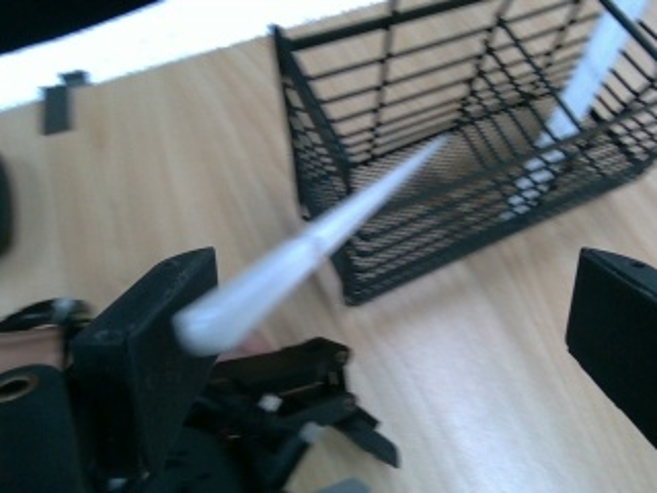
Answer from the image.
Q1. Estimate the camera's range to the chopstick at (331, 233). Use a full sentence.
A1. The camera sees the chopstick at (331, 233) at a depth of 103 mm.

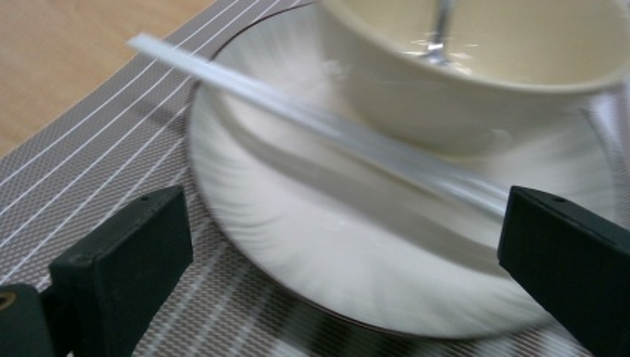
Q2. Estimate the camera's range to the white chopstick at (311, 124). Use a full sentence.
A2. The camera sees the white chopstick at (311, 124) at a depth of 164 mm.

